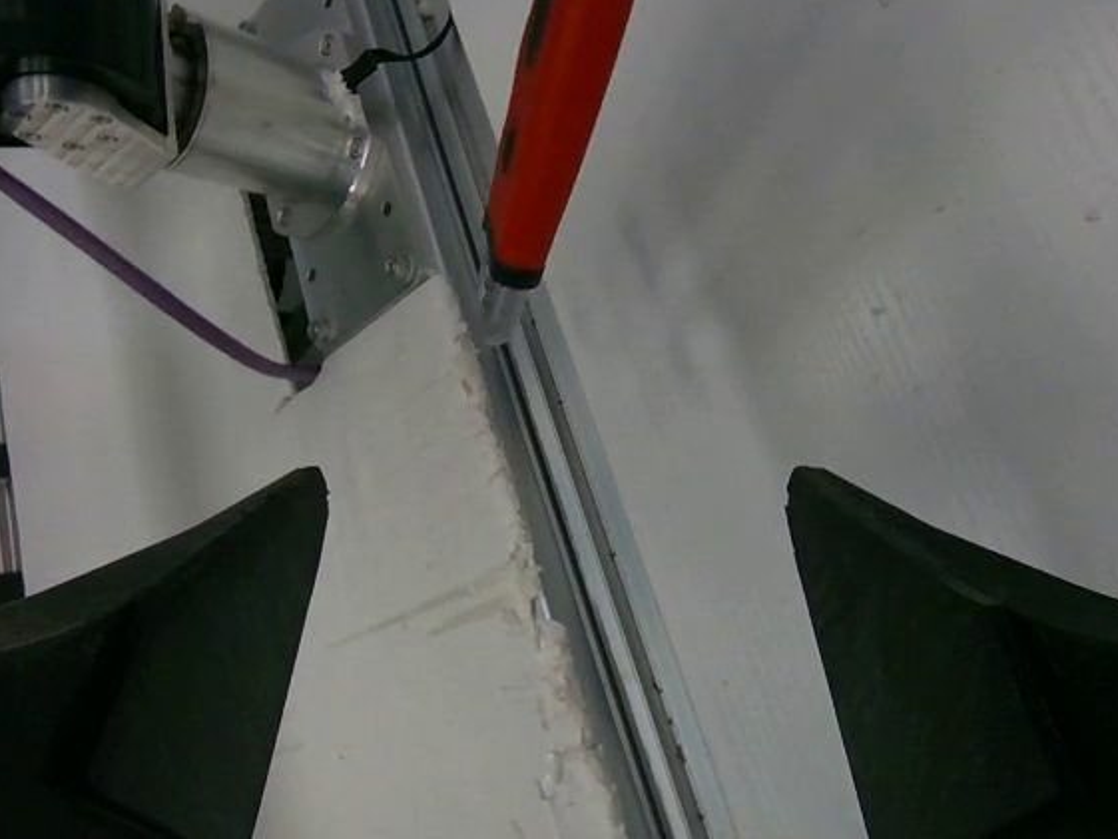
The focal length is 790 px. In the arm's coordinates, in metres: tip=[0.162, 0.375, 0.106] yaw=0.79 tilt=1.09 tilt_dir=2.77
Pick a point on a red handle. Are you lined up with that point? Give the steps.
Red handle: pixel (564, 62)
Going straight down, the gripper lands at: (782, 473)
Gap right in the image ≈ -0.002 m
Gap up in the image ≈ 0.088 m
Image right, in the arm's axes = (cos(yaw), sin(yaw)) = (cos(0.79), sin(0.79)) = (0.704, 0.710)
Image up, in the arm's axes = (-sin(yaw), cos(yaw)) = (-0.710, 0.704)
Move = gap right × image right + gap up × image up = -0.002 × (0.704, 0.710) + 0.088 × (-0.710, 0.704) = (-0.064, 0.061) m
New position = tip + move = (0.162, 0.375) + (-0.064, 0.061) = (0.098, 0.436) m
Length of the move = √((-0.064)² + 0.061²) = 0.088 m
Lined up (within 0.02 m)? 0.088 ≥ 0.02, so no
